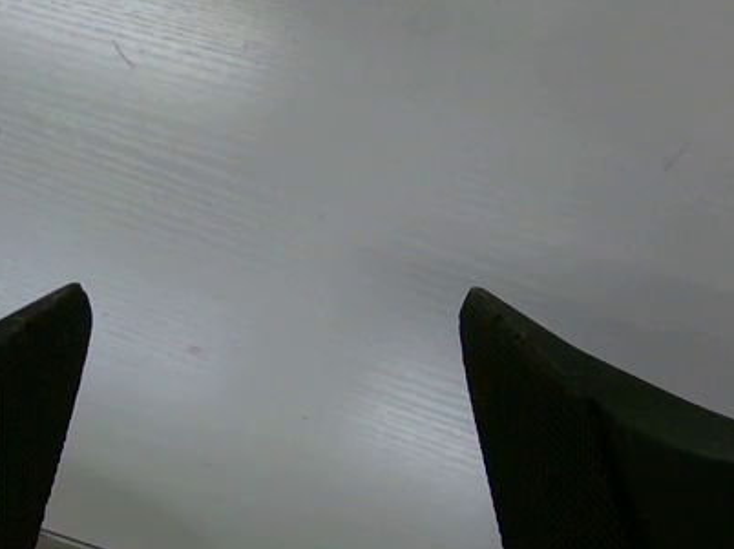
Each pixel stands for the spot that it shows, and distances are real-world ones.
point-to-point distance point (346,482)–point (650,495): 29.8 centimeters.
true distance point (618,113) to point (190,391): 23.3 centimeters.
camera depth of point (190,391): 34.8 centimeters.
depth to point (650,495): 7.3 centimeters.
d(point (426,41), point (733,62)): 12.8 centimeters.
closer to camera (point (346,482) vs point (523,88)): Point (523,88).
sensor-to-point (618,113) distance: 31.2 centimeters.
